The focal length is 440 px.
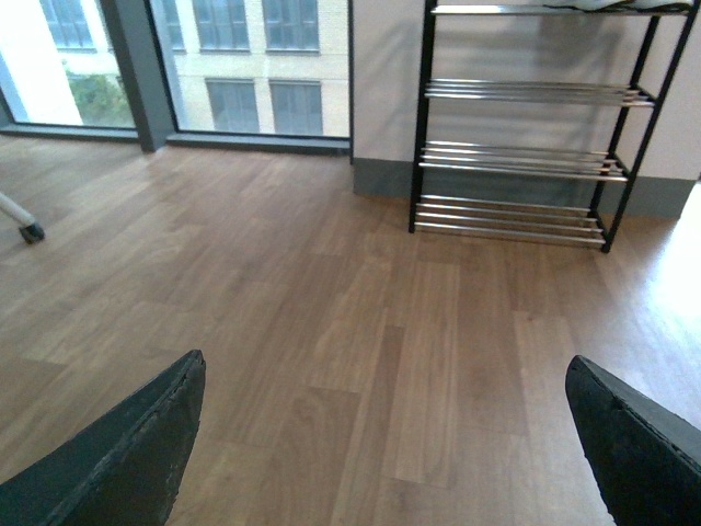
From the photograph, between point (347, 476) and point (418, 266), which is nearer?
point (347, 476)

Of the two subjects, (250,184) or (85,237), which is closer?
(85,237)

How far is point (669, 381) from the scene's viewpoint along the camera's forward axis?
73.8cm

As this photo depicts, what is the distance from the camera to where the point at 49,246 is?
45.58 inches

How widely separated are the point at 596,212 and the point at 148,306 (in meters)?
1.269

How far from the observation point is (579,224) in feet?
4.149

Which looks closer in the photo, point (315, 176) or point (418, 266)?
point (418, 266)

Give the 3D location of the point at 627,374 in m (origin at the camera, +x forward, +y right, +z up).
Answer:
(0.750, 0.479, -0.184)

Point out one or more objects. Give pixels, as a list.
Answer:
- rack (515, 159)

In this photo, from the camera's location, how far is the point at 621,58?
3.550 feet

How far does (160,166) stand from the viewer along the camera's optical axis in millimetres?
1710

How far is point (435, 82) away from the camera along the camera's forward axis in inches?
46.90

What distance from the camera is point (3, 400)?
718 millimetres

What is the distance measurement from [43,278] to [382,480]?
92.2cm

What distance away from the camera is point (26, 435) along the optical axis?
0.665 meters

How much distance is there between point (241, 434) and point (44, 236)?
94.6 centimetres

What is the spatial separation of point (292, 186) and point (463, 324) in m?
0.858

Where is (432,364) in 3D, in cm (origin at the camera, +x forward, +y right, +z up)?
(78.4, 14.6, -17.3)
